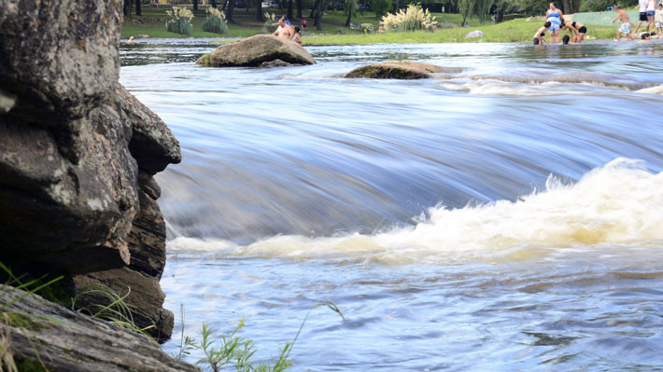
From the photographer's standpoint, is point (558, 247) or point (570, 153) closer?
point (558, 247)

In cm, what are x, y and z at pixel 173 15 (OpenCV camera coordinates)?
(-1292, -1395, 6500)

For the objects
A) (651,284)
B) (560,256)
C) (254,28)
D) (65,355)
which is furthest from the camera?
(254,28)

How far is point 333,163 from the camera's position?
7.10 meters

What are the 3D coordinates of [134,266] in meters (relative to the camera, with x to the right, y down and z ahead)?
(-0.85, 0.35, 3.43)

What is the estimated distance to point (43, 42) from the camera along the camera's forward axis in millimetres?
2135

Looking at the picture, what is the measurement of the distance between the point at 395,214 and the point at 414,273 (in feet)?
4.58

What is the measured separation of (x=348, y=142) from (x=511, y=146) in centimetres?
175

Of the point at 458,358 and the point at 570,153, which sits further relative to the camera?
the point at 570,153

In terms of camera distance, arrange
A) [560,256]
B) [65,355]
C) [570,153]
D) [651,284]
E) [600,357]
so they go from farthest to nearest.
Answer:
[570,153]
[560,256]
[651,284]
[600,357]
[65,355]

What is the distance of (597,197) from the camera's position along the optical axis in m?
7.09

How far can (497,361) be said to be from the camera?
3.24 metres

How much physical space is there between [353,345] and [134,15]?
6559cm

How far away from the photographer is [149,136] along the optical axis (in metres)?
3.42

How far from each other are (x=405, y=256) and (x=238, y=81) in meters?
11.3

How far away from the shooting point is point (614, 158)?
8.54 m

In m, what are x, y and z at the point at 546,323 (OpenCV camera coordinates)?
(1.00, 0.64, 3.69)

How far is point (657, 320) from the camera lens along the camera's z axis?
3721 mm

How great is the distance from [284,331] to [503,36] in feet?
124

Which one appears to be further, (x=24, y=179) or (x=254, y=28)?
(x=254, y=28)

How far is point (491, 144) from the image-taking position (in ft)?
27.5

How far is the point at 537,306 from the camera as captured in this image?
398cm

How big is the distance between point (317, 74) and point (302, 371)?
14936 millimetres
